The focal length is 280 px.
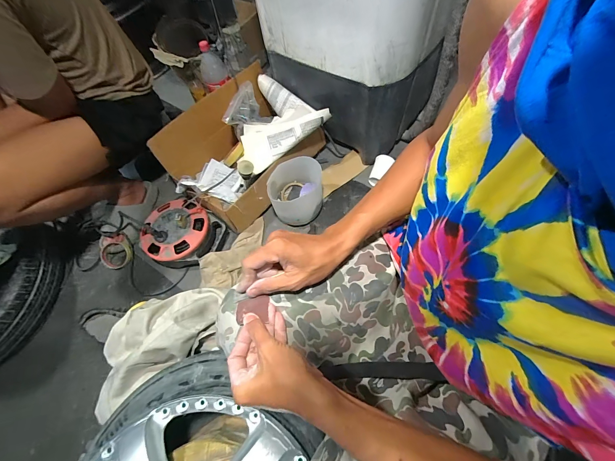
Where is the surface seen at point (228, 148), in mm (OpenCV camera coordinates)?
(-280, -292, 1002)

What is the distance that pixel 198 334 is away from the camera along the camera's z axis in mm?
650

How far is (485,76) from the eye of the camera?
0.704 feet

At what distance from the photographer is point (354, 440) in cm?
25.2

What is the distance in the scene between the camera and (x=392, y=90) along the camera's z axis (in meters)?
0.766

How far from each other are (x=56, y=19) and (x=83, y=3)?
0.077 metres

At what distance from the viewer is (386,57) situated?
2.160ft

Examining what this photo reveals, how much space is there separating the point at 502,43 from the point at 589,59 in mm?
79

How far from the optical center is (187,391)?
563 millimetres

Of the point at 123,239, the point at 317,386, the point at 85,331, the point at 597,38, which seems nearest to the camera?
the point at 597,38

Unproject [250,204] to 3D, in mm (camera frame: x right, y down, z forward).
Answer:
(-173, -80, 860)

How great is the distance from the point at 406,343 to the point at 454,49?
0.692 m

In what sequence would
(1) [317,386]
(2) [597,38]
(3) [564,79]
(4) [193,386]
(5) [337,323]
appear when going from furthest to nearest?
1. (4) [193,386]
2. (5) [337,323]
3. (1) [317,386]
4. (3) [564,79]
5. (2) [597,38]

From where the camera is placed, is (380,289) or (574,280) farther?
(380,289)

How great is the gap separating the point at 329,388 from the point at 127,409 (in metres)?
0.487

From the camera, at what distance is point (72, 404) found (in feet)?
2.287

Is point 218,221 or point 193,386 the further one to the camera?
point 218,221

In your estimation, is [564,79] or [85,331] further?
[85,331]

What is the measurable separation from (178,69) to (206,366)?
3.839ft

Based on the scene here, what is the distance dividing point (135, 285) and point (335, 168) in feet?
2.457

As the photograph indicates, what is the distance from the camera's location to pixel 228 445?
0.490 metres

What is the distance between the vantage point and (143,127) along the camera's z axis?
0.806 meters

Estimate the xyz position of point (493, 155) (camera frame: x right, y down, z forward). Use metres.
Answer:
(0.148, -0.060, 0.225)
